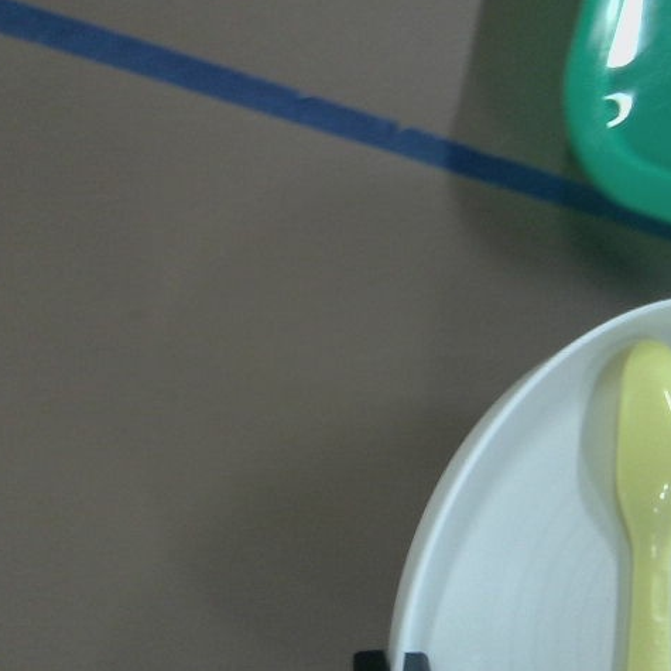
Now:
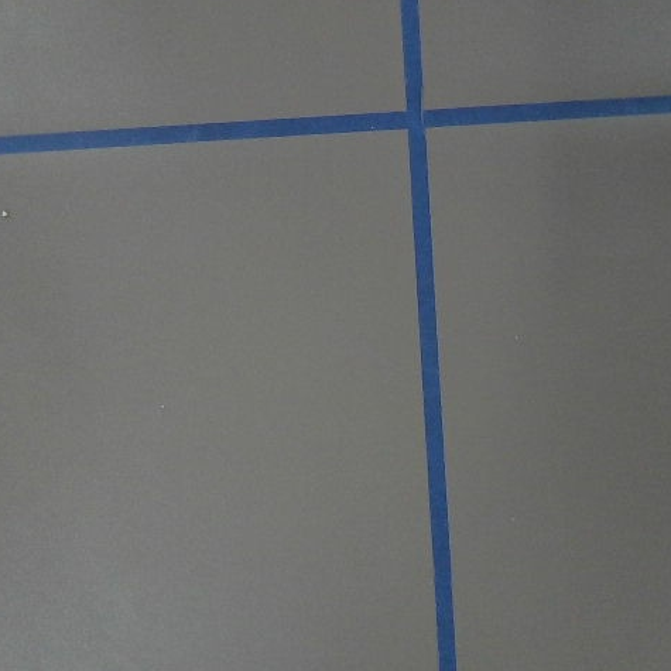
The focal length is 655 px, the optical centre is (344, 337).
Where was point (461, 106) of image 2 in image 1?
out of view
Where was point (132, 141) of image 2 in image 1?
out of view
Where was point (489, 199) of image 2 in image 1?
out of view
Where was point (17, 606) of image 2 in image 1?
out of view
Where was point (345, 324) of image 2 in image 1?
out of view
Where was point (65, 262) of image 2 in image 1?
out of view
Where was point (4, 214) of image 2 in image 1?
out of view
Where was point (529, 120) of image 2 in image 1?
out of view
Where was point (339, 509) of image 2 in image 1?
out of view
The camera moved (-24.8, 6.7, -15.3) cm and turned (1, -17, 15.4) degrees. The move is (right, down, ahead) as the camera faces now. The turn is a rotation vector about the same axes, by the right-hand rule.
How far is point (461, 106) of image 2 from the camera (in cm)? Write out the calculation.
Match in image 1: out of view, so can't triangulate
Depth ≈ 36.4 cm
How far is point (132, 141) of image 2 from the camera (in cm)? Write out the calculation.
Match in image 1: out of view, so can't triangulate
Depth ≈ 36.7 cm
